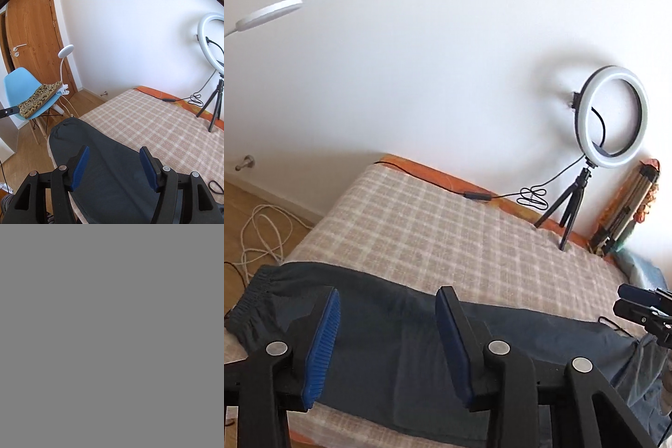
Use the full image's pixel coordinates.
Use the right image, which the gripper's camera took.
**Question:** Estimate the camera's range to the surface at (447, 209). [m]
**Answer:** Estimated at 0.615 m.

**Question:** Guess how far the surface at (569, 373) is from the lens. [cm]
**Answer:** 7.0 cm, roughly.

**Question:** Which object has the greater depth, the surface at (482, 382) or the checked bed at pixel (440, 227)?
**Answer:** Probably the checked bed at pixel (440, 227).

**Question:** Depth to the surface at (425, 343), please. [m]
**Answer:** Approximately 0.342 m.

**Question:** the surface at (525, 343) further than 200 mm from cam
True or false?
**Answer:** True.

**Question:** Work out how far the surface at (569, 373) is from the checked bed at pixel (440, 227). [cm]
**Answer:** It comes to 49.1 cm.

